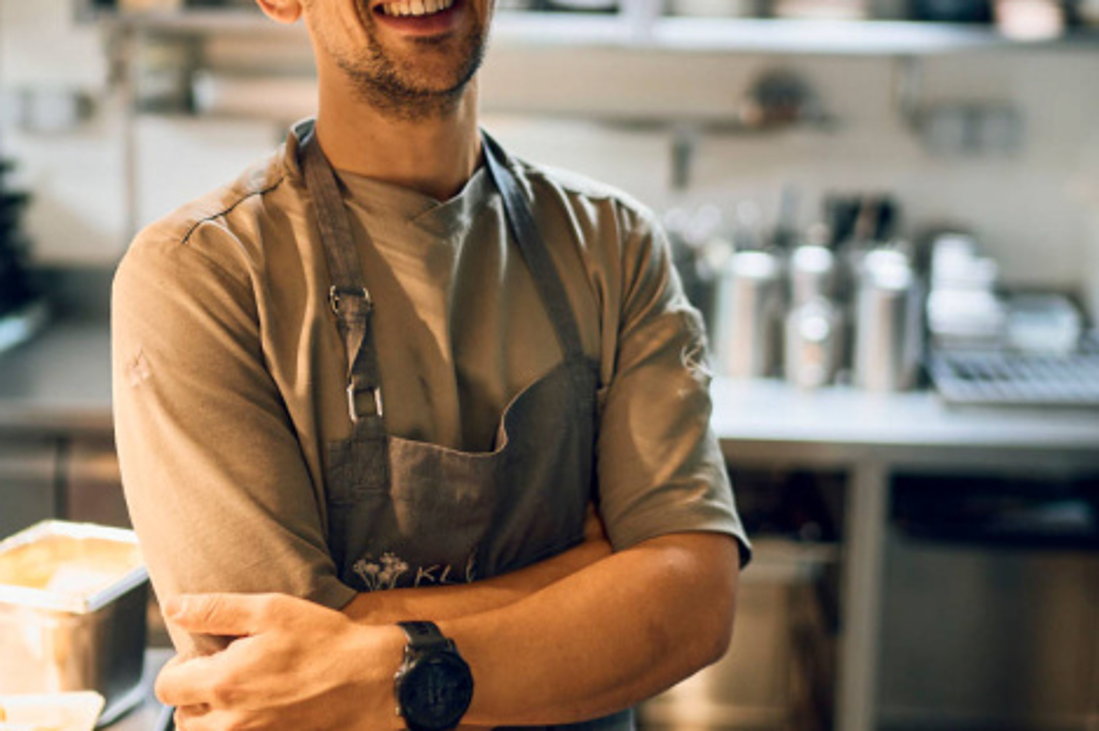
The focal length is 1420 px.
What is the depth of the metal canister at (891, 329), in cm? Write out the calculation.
Opposite edges: (890, 248), (885, 393)
True span ≈ 29.4 cm
Apparent span = √((890 - 885)² + (393 - 248)²) = 145 px
Depth = focal length · true span / apparent span = 1420 · 29.4 / 145 = 287.9 cm
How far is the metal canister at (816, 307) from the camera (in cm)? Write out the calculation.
Opposite edges: (813, 244), (813, 388)
True span ≈ 29.4 cm
Apparent span = 388 - 244 = 144 px
Depth = focal length · true span / apparent span = 1420 · 29.4 / 144 = 289.9 cm
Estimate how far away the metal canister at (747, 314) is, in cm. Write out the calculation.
Opposite edges: (755, 250), (741, 378)
True span ≈ 26.5 cm
Apparent span = √((755 - 741)² + (378 - 250)²) = 129 px
Depth = focal length · true span / apparent span = 1420 · 26.5 / 129 = 291.7 cm
